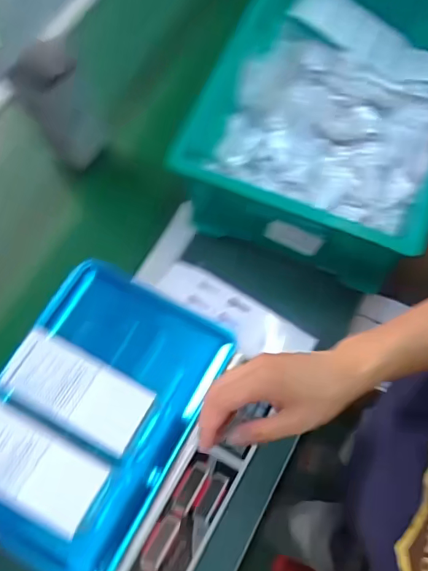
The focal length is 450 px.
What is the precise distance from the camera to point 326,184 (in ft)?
2.252

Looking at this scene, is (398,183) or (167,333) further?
(398,183)

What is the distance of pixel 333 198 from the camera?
68.0 cm

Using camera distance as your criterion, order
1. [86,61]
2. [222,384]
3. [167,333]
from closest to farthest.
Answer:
1. [222,384]
2. [167,333]
3. [86,61]

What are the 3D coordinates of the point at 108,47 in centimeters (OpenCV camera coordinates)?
(-18.8, -42.7, 86.4)

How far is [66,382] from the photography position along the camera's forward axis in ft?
1.689

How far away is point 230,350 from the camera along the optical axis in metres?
0.574

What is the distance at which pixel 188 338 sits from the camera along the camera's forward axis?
1.927 ft

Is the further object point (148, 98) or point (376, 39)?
point (148, 98)

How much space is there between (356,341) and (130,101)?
796 mm

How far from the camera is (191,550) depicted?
0.560 metres

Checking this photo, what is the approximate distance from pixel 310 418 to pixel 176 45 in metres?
1.046

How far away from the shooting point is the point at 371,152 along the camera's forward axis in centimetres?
69.2

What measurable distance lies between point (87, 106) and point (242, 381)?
0.822m

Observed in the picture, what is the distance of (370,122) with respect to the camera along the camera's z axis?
71.4 centimetres

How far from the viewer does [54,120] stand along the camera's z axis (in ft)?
2.546

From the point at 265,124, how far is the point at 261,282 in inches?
9.65

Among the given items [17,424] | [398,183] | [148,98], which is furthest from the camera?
[148,98]

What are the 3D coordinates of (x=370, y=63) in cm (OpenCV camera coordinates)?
(25.9, -36.4, 75.0)

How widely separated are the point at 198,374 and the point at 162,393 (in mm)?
51

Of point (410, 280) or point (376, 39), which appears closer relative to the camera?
point (376, 39)

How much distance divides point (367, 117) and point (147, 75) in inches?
17.98

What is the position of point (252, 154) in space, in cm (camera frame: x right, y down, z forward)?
(6.0, -19.8, 70.3)
